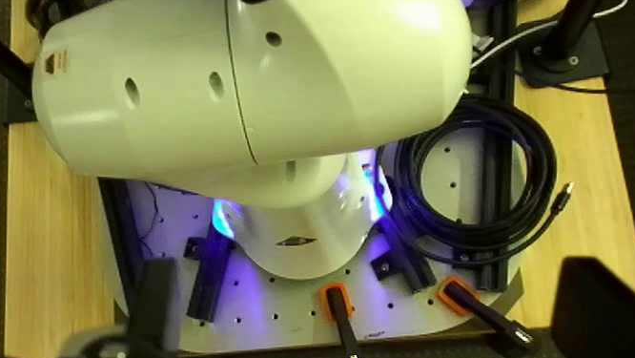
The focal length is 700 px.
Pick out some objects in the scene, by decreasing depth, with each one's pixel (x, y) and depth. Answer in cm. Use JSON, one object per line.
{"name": "perforated metal plate", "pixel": [257, 309], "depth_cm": 75.7}
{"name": "black metal stand", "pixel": [212, 252], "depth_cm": 75.2}
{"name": "black metal stand", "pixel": [416, 271], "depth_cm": 71.3}
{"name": "coiled black cable", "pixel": [502, 238], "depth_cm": 69.3}

